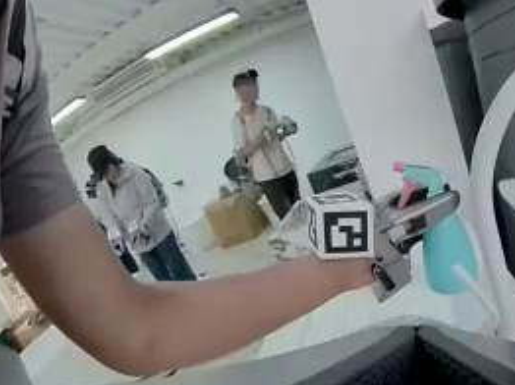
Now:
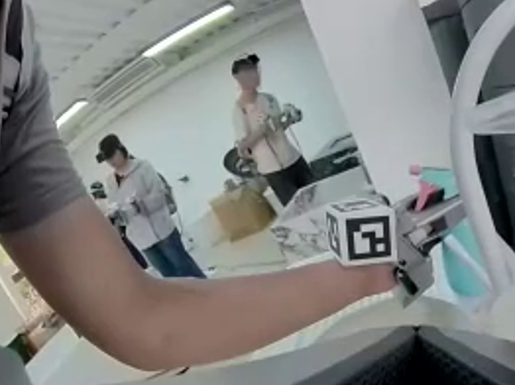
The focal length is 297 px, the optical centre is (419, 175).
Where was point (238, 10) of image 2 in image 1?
[243, 18]
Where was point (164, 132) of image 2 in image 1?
[163, 133]
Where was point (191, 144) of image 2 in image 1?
[189, 146]
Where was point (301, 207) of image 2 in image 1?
[299, 220]
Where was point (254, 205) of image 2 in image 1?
[248, 212]
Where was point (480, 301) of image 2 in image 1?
[486, 317]
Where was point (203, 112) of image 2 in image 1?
[203, 116]
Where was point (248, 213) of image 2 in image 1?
[242, 220]
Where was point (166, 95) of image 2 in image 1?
[166, 97]
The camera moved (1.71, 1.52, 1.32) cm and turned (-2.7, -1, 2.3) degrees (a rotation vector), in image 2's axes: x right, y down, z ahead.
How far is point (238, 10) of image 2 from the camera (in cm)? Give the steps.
Match in image 1: (243, 18)
Lens distortion: too large to triangulate
Depth by eye ≈ 306.5 cm
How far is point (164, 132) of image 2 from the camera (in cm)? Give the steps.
Match in image 1: (163, 133)
Lens distortion: too large to triangulate
Depth by eye ≈ 354.4 cm
